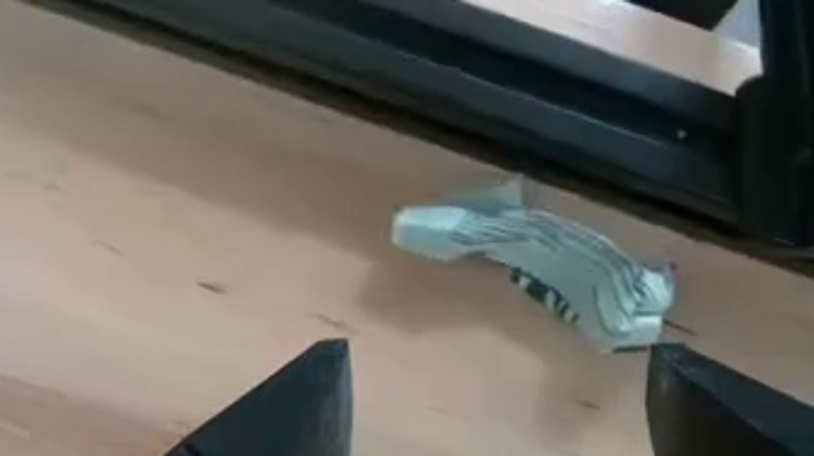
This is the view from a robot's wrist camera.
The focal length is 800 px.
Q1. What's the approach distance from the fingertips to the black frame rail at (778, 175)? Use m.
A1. 0.020 metres more.

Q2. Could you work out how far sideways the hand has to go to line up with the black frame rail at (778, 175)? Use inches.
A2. It comes to 1.6 inches right.

